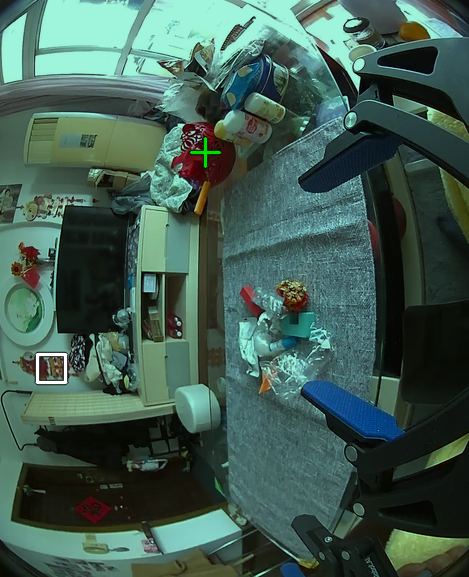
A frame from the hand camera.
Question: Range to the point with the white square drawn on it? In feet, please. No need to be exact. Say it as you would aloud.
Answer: Five feet

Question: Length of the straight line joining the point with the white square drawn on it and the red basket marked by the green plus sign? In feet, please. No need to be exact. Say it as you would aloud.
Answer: Seven feet

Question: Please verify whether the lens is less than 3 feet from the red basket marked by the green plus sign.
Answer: Yes

